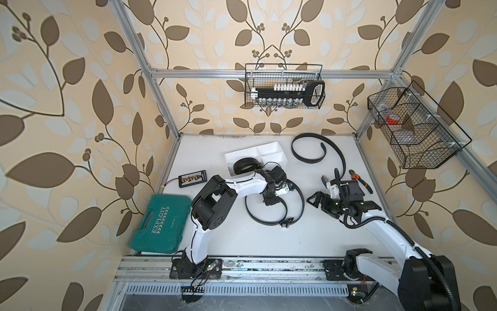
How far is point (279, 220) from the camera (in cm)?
86.9
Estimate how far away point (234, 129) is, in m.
1.23
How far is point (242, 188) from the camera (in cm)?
57.4
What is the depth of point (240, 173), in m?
0.97
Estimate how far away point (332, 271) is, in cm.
74.7
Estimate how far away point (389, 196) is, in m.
1.00
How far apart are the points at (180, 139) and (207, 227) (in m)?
0.85
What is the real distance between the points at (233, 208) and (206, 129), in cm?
80.0
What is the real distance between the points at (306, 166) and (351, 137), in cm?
39.3
